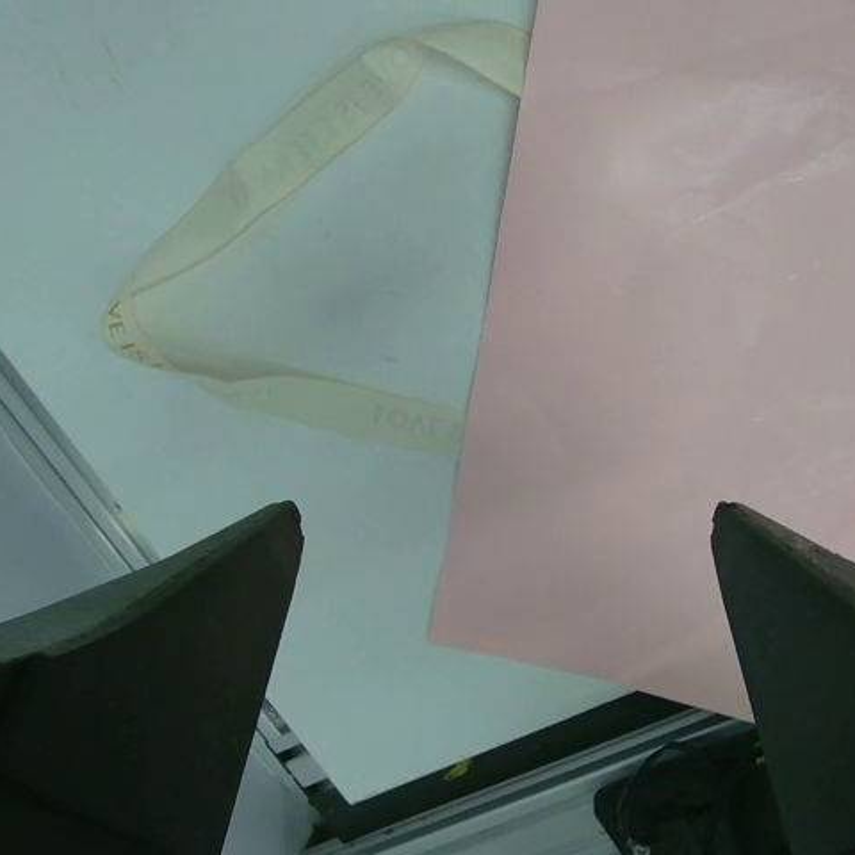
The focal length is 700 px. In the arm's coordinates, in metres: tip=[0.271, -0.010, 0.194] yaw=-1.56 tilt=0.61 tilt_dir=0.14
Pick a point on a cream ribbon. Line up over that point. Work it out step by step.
Cream ribbon: pixel (351, 102)
Where the gripper would land: (545, 368)
Gap right in the image ≈ -0.083 m
Gap up in the image ≈ 0.113 m
Image right, in the arm's axes = (cos(yaw), sin(yaw)) = (cos(-1.56), sin(-1.56)) = (0.011, -1.000)
Image up, in the arm's axes = (-sin(yaw), cos(yaw)) = (1.000, 0.011)
Move = gap right × image right + gap up × image up = -0.083 × (0.011, -1.000) + 0.113 × (1.000, 0.011) = (0.112, 0.084) m
New position = tip + move = (0.271, -0.010) + (0.112, 0.084) = (0.383, 0.074) m
Distance to move = √(0.112² + 0.084²) = 0.140 m
Already lined up (within 0.02 m)? 0.140 ≥ 0.02, so no
